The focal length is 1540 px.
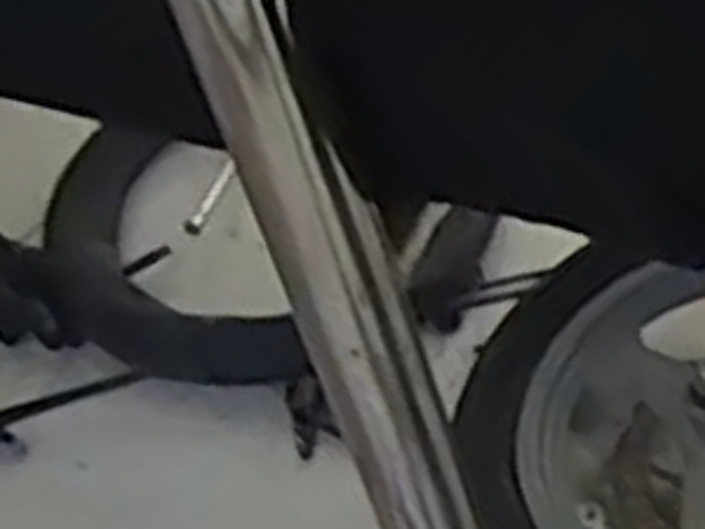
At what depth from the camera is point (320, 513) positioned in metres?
0.837

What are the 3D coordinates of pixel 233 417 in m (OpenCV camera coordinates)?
(-0.066, 0.087, 0.894)

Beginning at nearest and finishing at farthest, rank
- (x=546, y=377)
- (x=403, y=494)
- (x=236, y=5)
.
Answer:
(x=236, y=5)
(x=403, y=494)
(x=546, y=377)

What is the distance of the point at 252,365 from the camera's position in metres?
0.903

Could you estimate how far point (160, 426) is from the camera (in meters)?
0.896

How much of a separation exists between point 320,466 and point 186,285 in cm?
18.2

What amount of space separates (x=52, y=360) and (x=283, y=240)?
1.942 ft

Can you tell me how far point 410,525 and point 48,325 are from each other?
1.793ft

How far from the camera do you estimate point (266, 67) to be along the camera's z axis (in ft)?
1.100

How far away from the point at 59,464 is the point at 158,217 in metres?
0.169

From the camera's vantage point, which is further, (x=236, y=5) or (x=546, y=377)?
(x=546, y=377)

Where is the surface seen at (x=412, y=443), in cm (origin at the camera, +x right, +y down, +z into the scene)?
(1.6, 4.7, 41.0)

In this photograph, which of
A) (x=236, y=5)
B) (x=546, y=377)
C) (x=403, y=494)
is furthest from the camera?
(x=546, y=377)

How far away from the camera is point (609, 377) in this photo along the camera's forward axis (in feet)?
2.696

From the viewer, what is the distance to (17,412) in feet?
3.008

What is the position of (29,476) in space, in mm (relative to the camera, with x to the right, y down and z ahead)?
(-177, 118, 890)

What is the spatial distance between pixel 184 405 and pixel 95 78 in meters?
0.505

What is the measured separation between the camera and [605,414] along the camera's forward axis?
824 millimetres

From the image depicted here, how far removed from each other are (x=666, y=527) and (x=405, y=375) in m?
0.417

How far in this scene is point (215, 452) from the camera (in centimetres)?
87.8

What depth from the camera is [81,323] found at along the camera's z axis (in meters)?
0.946

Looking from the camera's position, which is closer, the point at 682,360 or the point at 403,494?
the point at 403,494
